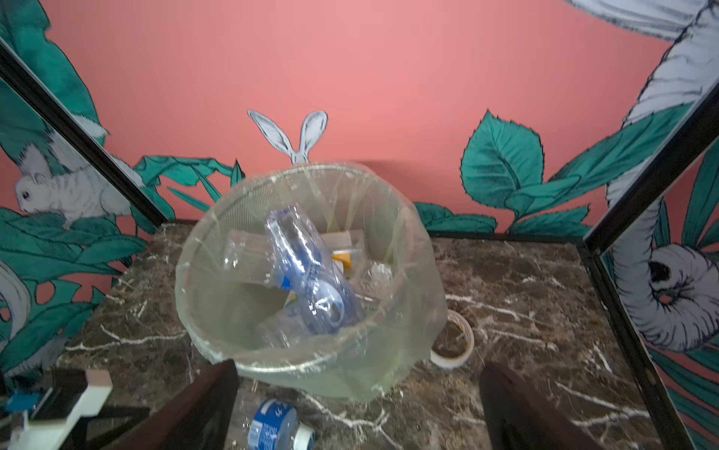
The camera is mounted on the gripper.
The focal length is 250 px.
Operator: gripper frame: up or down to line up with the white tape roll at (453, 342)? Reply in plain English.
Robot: It's down.
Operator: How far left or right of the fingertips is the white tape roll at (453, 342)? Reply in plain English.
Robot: Estimate: 183 millimetres to the right.
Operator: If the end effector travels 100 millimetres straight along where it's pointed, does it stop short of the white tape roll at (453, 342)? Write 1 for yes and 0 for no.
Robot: 1
